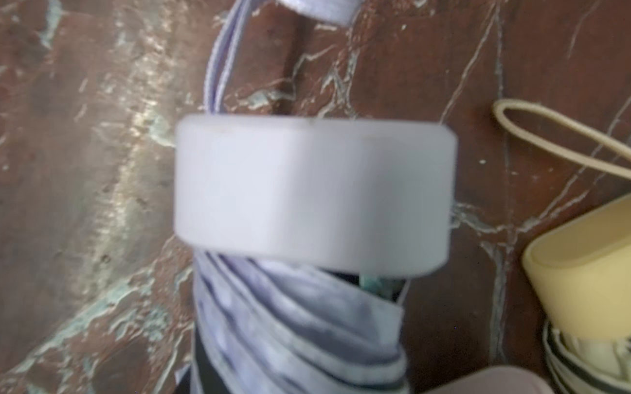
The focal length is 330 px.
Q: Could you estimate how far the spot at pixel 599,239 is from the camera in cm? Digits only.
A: 10.9
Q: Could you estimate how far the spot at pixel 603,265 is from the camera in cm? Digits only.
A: 10.4
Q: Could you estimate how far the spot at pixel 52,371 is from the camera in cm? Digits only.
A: 10.8
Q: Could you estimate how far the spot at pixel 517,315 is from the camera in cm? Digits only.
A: 13.0
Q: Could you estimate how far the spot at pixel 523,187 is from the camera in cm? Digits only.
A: 12.3
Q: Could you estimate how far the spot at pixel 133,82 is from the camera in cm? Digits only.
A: 9.8
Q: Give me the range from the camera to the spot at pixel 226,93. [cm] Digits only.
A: 10.3
